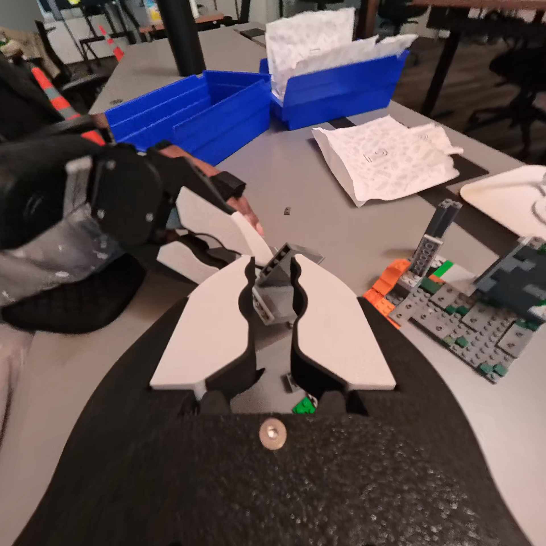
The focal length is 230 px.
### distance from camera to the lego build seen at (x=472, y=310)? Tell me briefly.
Roughly 0.233 meters from the viewpoint.

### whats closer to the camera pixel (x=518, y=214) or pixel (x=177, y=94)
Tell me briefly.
Pixel (x=518, y=214) is nearer the lens.

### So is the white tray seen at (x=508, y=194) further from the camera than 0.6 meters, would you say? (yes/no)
no

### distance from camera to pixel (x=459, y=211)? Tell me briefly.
Depth: 0.329 meters.

